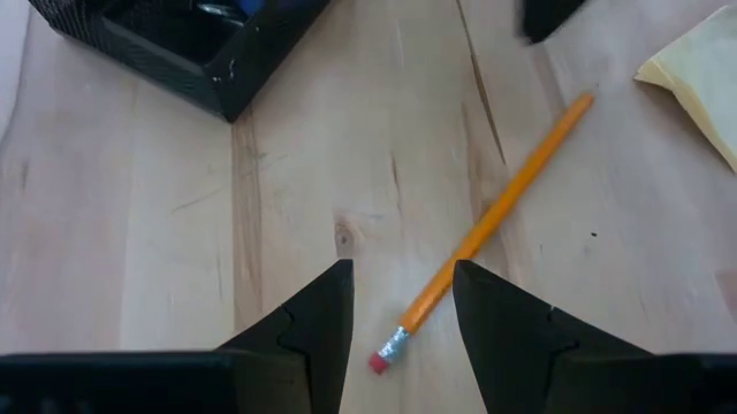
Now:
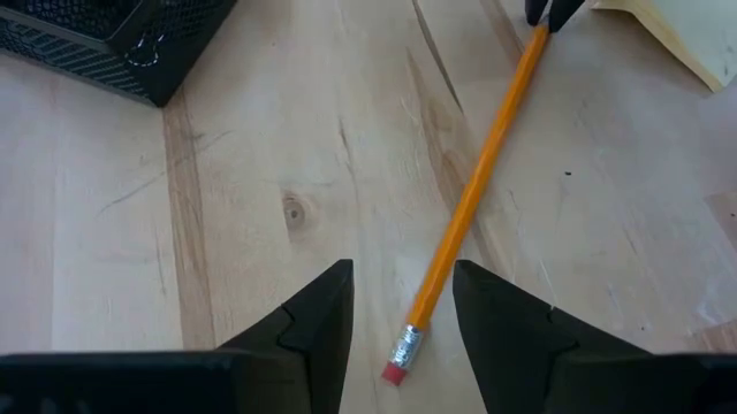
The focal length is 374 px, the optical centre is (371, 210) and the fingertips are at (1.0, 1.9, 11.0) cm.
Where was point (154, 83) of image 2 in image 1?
[230, 101]
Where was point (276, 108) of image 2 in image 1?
[335, 140]
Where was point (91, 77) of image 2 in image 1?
[174, 88]
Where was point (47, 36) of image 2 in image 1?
[147, 51]
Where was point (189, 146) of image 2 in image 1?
[253, 163]
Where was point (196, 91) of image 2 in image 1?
[263, 110]
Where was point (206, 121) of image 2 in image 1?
[271, 141]
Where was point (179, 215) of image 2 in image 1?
[239, 227]
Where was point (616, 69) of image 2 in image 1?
[649, 139]
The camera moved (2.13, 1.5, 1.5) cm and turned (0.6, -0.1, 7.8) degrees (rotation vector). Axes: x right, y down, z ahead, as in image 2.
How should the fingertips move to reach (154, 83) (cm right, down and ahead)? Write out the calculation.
In image 1: (230, 101)
Lens distortion: small
Corrected for the turn = (230, 101) rotated by (-0.6, 0.1, -7.8) degrees = (218, 125)
Shift in x = 218 - 154 = 64 px
Pixels from centre = 218 - 371 = -153 px
Depth = (focal length * move right - pixels from centre * move ahead) / shift = (374 * 2.13 - (-153) * 1.5) / 64 = (796.62 - (-229.5)) / 64 = 1026.12 / 64 = 16.0 cm
Right of the camera ≈ -9.4 cm
Down from the camera ≈ -5.5 cm
From the fingertips = (right, down, depth) - fingertips = (-9.4, -5.5, 16.0) - (1.0, 1.9, 11.0) = (-10.4, -7.4, 5.0) cm
Is that point where the fingertips would close? no
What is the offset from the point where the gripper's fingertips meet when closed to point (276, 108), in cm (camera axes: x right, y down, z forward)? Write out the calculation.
In image 1: (335, 140)
Lens distortion: small
Corrected for the turn = (335, 140) rotated by (-0.6, 0.1, -7.8) degrees = (327, 150)
Shift in x = 327 - 276 = 51 px
Pixels from centre = 327 - 371 = -44 px
Depth = (focal length * move right - pixels from centre * move ahead) / shift = (374 * 2.13 - (-44) * 1.5) / 51 = (796.62 - (-66)) / 51 = 862.62 / 51 = 16.9 cm
Right of the camera = (x - centre x) * depth / focal length = (276 - 371) * 16.9 / 374 = -4.3 cm
Down from the camera = (y - centre y) * depth / focal length = (108 - 210) * 16.9 / 374 = -4.6 cm
From the fingertips = (right, down, depth) - fingertips = (-4.3, -4.6, 16.9) - (1.0, 1.9, 11.0) = (-5.3, -6.5, 5.9) cm
Is that point where the fingertips would close? no
